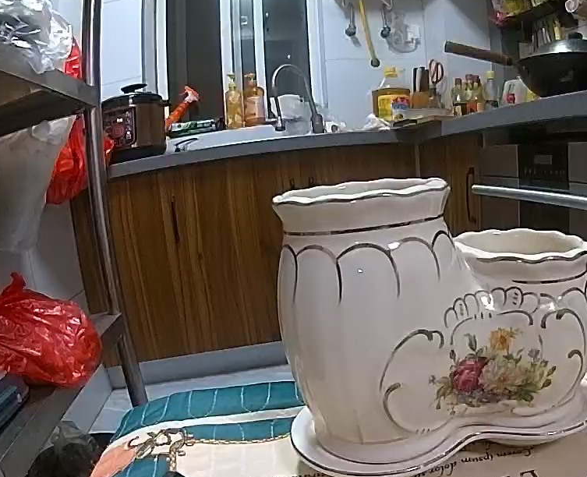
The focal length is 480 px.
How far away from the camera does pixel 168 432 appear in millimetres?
296

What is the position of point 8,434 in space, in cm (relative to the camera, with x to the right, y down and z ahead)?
(-32.6, 18.8, 43.3)

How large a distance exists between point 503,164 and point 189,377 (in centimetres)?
126.6

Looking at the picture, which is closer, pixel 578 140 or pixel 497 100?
pixel 578 140

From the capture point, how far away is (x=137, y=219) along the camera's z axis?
1.589 metres

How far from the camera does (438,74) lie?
6.335ft

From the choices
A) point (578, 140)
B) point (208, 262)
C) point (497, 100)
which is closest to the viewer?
point (578, 140)

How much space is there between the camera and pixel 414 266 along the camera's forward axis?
0.201m

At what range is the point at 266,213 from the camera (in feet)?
5.329

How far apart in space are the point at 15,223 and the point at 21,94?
422mm

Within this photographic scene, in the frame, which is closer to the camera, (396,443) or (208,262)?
(396,443)

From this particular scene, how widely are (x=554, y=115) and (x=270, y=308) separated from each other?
1153 mm

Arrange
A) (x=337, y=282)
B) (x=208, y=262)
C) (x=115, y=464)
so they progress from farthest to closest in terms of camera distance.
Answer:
1. (x=208, y=262)
2. (x=115, y=464)
3. (x=337, y=282)

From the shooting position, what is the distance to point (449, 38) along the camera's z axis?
6.227 feet

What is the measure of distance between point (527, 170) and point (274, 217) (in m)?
0.890

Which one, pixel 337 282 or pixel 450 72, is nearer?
pixel 337 282

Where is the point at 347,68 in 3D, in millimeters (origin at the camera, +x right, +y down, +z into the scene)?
(216, -793, 2132)

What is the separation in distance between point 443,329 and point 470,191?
111.4 cm

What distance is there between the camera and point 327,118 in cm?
209.5

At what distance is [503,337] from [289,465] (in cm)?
14.3

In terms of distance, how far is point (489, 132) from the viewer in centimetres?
109.7

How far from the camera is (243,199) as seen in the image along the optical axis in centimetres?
161.2

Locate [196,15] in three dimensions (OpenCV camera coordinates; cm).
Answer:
(-51.9, -112.4, 219.0)
